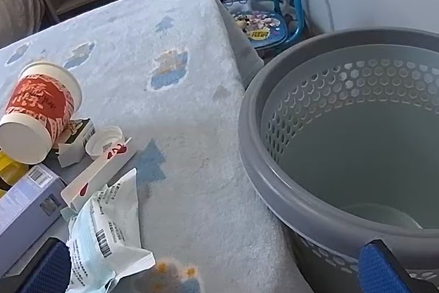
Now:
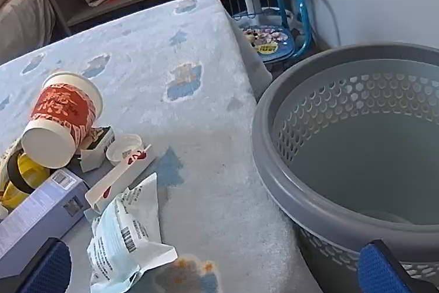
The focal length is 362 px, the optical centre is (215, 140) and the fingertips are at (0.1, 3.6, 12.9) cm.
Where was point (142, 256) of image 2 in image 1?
[117, 262]
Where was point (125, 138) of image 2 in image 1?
[106, 130]
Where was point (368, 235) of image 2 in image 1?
[365, 237]
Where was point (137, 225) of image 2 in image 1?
[112, 228]
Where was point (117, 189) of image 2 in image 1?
[95, 186]
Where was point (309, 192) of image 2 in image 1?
[299, 190]
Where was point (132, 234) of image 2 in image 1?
[108, 237]
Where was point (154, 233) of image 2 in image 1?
[132, 235]
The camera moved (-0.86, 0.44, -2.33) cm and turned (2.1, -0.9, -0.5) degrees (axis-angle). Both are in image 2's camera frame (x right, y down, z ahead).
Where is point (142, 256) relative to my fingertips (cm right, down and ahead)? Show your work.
In image 1: (117, 262)
Lens distortion: too large to triangulate
Depth ≈ 23.1 cm
Right of the camera ≈ -4.9 cm
Down from the camera ≈ 7.8 cm
From the fingertips = (right, down, depth) - fingertips = (-4.9, 7.8, 23.1) - (0.1, 3.6, 12.9) = (-5.0, 4.2, 10.2) cm
Between the fingers? no
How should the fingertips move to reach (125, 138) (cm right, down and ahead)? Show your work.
In image 1: (106, 130)
Lens distortion: too large to triangulate
Depth ≈ 37.7 cm
Right of the camera ≈ -9.5 cm
Down from the camera ≈ -0.3 cm
From the fingertips = (right, down, depth) - fingertips = (-9.5, -0.3, 37.7) - (0.1, 3.6, 12.9) = (-9.6, -3.9, 24.8) cm
Between the fingers? no
